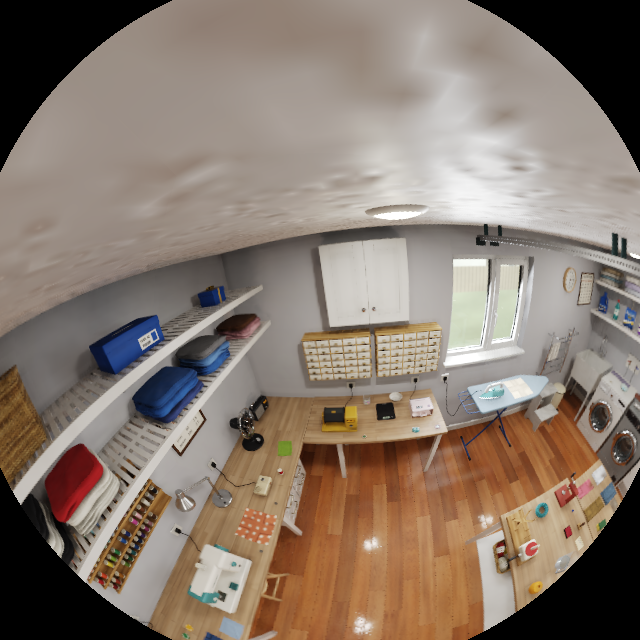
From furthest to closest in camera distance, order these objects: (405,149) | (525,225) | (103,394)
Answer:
(525,225) > (103,394) > (405,149)

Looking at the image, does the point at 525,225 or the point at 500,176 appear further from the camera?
the point at 525,225

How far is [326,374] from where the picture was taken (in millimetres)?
1927

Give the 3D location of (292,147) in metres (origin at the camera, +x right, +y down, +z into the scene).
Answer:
(-0.022, -0.135, 0.127)

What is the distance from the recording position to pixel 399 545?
1.006 meters

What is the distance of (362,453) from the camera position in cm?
214.9

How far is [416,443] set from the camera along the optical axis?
82.61 inches

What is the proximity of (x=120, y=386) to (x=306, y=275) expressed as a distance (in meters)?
1.469

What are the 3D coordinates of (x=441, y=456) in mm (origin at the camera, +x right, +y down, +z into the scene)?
(1403, 1577, 1814)

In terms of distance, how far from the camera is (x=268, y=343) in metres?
1.983

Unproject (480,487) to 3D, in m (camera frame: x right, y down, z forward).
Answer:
(1.673, 1.746, 1.253)

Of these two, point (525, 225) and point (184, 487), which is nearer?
point (525, 225)

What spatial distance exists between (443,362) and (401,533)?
5.691ft

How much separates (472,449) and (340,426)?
175.4 cm

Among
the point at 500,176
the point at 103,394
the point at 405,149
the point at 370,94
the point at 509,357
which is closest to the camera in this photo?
the point at 370,94

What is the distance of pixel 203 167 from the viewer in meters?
0.120

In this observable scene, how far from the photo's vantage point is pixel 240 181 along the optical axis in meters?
0.179

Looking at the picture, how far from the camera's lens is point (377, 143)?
129mm

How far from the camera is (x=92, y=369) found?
21.62 inches

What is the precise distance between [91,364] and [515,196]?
1521 mm

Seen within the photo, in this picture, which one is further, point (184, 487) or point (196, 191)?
point (184, 487)

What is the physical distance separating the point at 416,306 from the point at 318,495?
6.960 ft

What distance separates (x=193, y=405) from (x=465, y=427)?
2.963 metres
